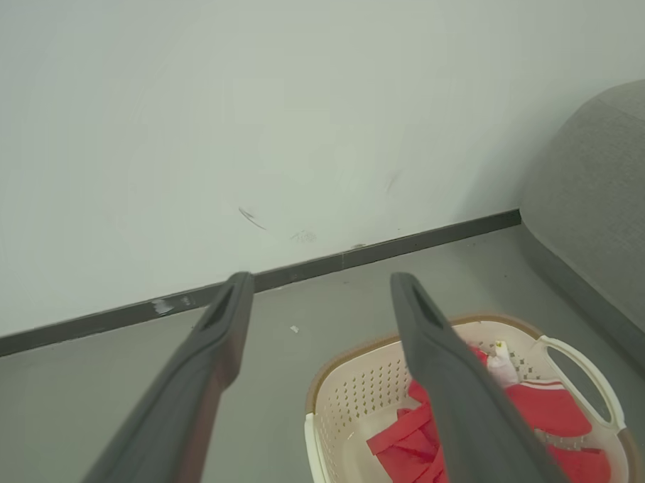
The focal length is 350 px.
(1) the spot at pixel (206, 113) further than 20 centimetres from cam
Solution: yes
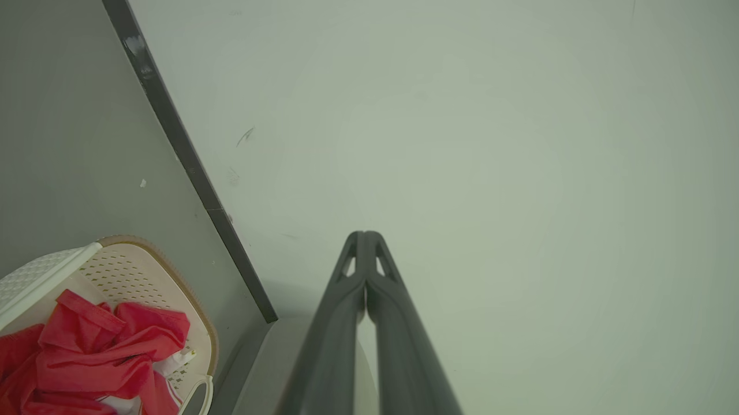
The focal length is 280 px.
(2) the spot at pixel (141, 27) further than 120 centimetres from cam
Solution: no
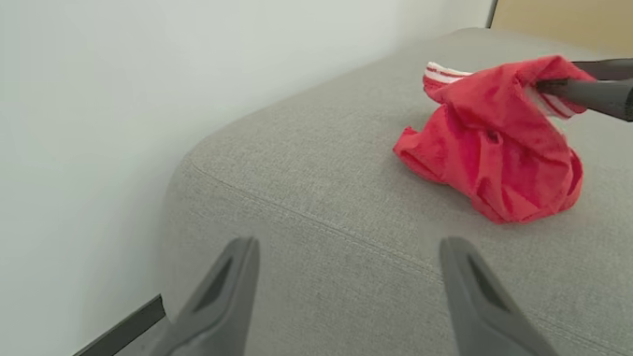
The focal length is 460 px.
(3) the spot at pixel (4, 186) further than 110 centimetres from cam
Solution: no
